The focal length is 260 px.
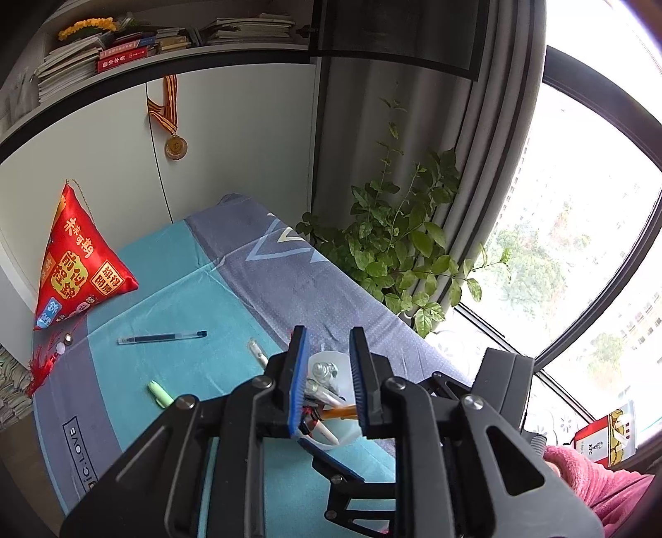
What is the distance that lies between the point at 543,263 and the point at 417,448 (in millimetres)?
952

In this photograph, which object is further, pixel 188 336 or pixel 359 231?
pixel 359 231

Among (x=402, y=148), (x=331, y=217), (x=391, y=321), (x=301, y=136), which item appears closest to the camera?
(x=391, y=321)

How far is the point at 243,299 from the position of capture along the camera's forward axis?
13.26 inches

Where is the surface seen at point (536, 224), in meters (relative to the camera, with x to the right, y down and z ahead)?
(0.659, -0.147, 0.614)

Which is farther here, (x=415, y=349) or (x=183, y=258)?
(x=183, y=258)

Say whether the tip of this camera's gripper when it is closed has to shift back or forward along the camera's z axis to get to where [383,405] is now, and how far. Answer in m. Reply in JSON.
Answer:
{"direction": "back", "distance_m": 0.057}

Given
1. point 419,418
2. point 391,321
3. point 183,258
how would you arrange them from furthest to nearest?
point 183,258
point 391,321
point 419,418

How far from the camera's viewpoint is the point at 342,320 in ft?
1.08

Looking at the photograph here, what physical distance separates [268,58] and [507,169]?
0.72m

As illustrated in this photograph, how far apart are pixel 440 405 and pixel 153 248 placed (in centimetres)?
49.4

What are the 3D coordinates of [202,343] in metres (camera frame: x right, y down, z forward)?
(-0.162, 0.092, 0.280)

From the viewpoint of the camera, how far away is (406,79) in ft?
1.76

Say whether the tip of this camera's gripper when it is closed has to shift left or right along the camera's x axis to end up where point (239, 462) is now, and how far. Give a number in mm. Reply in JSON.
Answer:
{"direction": "left", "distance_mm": 22}

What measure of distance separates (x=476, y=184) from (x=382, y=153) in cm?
30.9

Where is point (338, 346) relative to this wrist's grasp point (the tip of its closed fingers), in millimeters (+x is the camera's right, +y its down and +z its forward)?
(8, 57, 168)

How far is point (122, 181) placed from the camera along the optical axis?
443 mm

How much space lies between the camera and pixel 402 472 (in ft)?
0.15

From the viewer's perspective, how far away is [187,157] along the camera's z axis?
55.0 cm

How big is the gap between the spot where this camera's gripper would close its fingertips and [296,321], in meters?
0.20

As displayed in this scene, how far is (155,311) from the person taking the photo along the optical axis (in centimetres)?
29.8

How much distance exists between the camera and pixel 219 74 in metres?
0.46

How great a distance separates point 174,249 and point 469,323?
115.9 centimetres

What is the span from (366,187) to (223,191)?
427mm

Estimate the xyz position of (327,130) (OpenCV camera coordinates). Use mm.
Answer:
(-18, -512, 827)

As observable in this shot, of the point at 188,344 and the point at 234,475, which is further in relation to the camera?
the point at 188,344

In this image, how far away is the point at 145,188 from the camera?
1.655 ft
